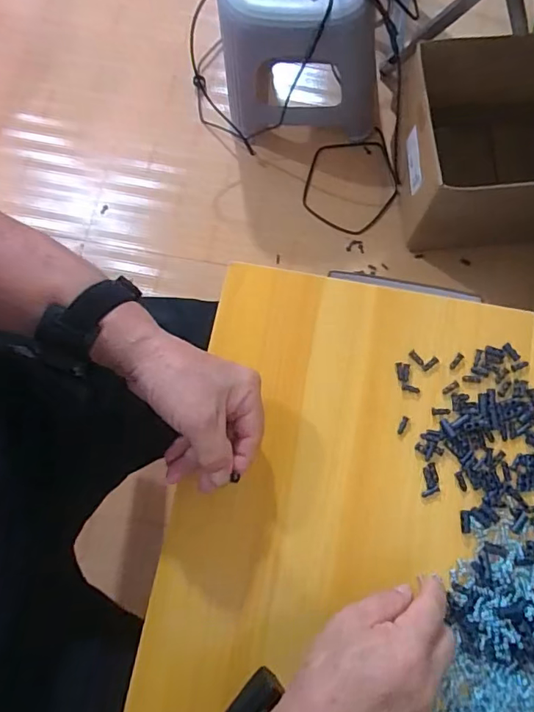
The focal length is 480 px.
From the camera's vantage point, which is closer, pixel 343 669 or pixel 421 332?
pixel 343 669

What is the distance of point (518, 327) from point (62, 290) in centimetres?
38.1

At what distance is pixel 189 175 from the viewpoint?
1.07m

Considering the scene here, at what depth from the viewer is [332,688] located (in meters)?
0.33

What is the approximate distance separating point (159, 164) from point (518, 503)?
0.99 meters

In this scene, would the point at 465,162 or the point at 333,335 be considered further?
the point at 465,162

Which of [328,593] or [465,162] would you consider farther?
[465,162]

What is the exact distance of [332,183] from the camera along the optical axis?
3.324ft

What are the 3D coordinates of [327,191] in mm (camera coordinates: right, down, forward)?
(138, -367, 1012)

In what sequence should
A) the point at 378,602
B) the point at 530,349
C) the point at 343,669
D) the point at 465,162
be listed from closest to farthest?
the point at 343,669 < the point at 378,602 < the point at 530,349 < the point at 465,162

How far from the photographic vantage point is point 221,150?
3.506ft

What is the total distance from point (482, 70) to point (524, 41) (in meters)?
0.09

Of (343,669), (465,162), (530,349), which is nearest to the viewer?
(343,669)

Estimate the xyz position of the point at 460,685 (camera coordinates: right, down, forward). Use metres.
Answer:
(0.157, 0.256, 0.391)

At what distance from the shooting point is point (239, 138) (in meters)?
1.05

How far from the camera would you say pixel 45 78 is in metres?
1.19

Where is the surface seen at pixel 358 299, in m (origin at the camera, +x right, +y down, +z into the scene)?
(0.090, -0.058, 0.445)

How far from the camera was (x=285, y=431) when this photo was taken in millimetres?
451

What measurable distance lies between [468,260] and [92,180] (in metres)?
0.83

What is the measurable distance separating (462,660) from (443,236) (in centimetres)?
77.7

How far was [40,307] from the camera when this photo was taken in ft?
1.16

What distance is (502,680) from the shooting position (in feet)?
1.26

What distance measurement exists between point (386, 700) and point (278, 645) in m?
0.12
